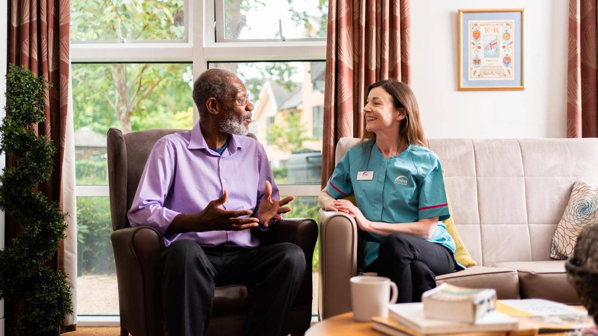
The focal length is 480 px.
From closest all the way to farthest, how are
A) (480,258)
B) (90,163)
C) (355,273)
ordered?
(355,273)
(480,258)
(90,163)

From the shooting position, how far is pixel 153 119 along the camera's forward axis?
121 inches

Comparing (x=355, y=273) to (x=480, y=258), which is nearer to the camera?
(x=355, y=273)

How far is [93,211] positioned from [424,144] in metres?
2.05

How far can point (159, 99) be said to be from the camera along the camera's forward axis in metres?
3.08

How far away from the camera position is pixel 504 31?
9.39ft

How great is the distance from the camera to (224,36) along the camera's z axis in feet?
10.2

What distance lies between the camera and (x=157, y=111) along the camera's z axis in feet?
10.1

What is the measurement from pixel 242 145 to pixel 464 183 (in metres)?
1.13

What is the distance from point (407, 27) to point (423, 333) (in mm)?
2157

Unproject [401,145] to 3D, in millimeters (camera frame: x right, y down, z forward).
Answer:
(468, -101, 2205)

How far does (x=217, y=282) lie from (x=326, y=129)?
3.85ft

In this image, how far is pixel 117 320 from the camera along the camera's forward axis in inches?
117

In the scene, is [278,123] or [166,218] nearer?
[166,218]

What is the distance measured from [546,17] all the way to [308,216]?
1.86m

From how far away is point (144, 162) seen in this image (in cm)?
234

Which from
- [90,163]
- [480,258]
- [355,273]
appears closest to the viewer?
[355,273]

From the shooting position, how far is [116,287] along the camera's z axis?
9.98 feet

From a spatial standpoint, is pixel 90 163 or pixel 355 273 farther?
pixel 90 163

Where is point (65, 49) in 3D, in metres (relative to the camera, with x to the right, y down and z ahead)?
(-1.33, -0.68, 2.75)

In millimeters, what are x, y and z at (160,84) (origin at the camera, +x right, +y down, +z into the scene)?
(-878, -529, 3084)

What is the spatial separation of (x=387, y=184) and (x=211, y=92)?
0.89 metres

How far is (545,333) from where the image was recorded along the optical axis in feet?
3.32
